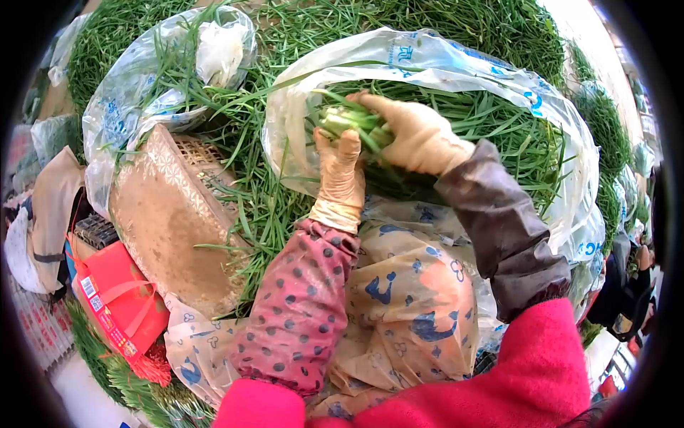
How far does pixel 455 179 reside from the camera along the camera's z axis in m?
0.201

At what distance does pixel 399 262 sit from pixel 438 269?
0.167 ft

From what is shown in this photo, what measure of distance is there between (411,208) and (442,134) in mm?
173

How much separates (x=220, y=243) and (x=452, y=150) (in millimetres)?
399

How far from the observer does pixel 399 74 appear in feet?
0.914

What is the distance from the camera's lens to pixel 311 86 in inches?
9.79

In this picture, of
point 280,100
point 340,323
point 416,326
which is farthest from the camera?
point 280,100

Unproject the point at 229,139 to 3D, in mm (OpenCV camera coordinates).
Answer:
(-303, -219, 546)

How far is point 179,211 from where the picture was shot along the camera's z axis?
350 millimetres

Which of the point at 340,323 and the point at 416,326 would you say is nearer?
the point at 416,326

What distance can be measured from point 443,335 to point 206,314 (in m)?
0.499

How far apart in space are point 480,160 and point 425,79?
0.545ft

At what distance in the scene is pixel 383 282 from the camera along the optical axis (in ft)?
0.864

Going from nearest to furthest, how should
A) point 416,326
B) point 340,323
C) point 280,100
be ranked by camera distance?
point 416,326 → point 340,323 → point 280,100

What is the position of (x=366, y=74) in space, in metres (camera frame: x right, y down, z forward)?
(0.042, -0.197, 0.257)

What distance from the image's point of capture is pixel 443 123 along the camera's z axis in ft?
0.725

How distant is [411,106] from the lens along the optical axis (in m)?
0.223

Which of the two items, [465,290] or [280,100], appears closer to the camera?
[465,290]

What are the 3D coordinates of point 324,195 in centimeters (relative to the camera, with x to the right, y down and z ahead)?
(-1.4, -2.5, 25.9)

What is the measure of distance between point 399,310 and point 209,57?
0.553m

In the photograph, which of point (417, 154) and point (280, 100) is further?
point (280, 100)

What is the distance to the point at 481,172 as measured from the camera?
0.187m

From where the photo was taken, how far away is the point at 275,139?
0.997 ft
